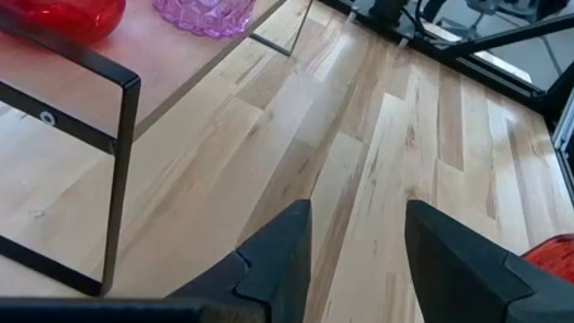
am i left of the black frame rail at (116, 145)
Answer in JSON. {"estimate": false}
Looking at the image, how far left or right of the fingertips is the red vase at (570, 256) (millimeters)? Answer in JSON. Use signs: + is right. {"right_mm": 226}
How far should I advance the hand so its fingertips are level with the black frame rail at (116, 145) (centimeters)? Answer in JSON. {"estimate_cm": 8.0}
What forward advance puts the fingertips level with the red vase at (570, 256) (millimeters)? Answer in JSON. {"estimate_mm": 241}
